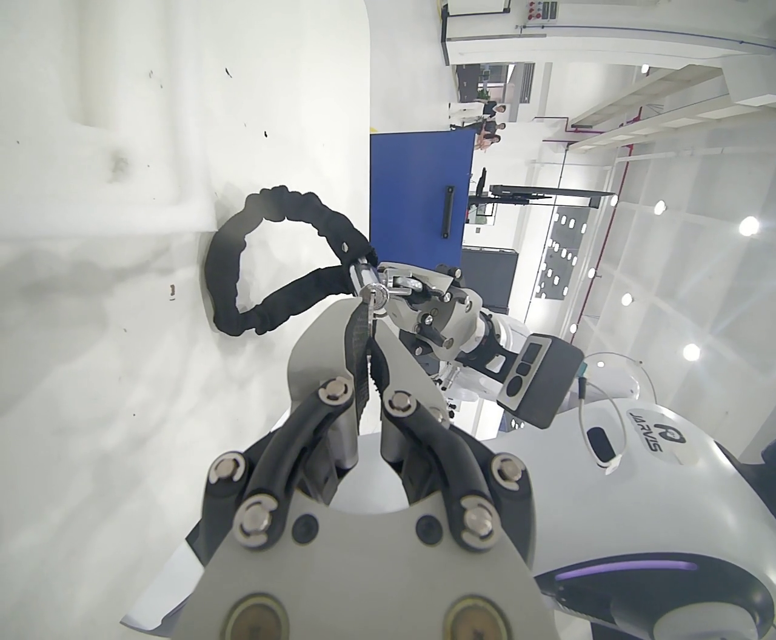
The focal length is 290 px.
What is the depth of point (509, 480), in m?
0.070
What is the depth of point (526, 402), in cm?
21.7
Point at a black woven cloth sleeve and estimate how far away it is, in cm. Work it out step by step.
Pixel: (285, 203)
Opposite edges: (250, 195), (306, 310)
Apparent span = √((306 - 250)² + (310 - 195)²) = 128 px
Real span ≈ 10.9 cm
Distance = focal length × real span / apparent span = 290 × 10.9 / 128 = 24.7 cm
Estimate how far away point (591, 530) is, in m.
0.306
